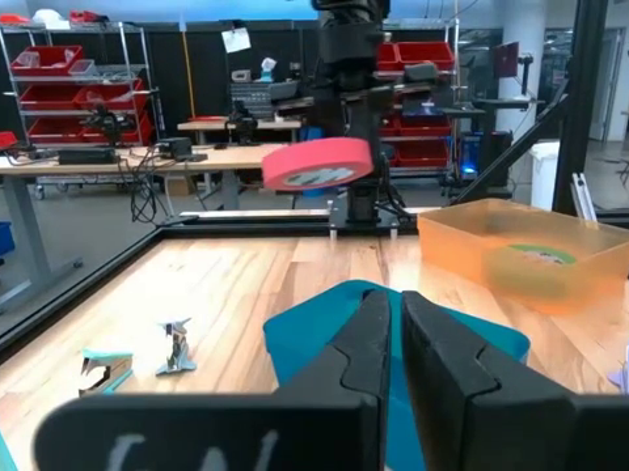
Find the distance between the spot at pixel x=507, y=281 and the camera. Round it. 50 centimetres
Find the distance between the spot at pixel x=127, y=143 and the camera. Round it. 273 centimetres
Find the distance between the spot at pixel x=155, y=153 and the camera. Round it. 226 centimetres
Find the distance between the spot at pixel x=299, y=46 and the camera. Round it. 431 centimetres
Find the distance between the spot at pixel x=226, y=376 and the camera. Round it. 40 centimetres
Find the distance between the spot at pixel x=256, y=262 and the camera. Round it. 67 centimetres
